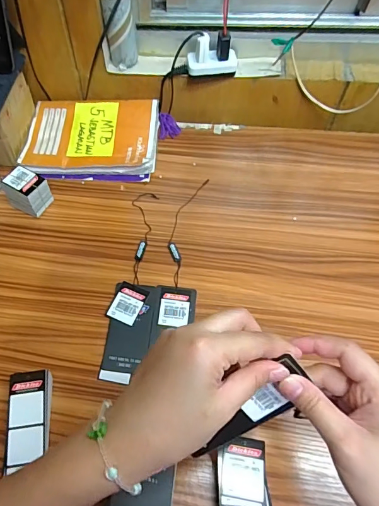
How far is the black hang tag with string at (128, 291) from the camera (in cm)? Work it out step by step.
Opposite edges: (149, 193), (117, 383)
True size ≈ 24.4 cm
Apparent size = √((149 - 117)² + (383 - 193)²) = 193 px
Focal length ≈ 380 px
Distance from the camera = focal length × true size / apparent size = 380 × 24.4 / 193 = 48.0 cm
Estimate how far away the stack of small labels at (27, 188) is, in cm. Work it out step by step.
Opposite edges: (8, 173), (47, 208)
True size ≈ 7.3 cm
Apparent size = √((47 - 8)² + (208 - 173)²) = 52 px
Distance from the camera = focal length × true size / apparent size = 380 × 7.3 / 52 = 53.3 cm
